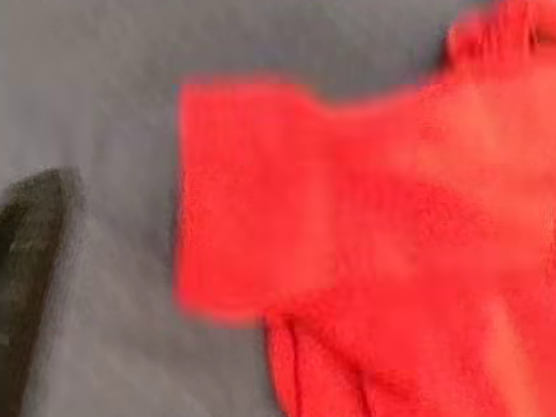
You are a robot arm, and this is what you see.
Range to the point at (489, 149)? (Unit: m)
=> 0.24m.
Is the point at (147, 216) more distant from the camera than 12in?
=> No.
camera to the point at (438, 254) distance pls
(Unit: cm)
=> 23cm.
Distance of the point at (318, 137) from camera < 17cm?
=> No.
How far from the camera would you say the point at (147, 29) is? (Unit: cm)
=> 23cm.
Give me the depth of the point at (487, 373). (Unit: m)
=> 0.23m.
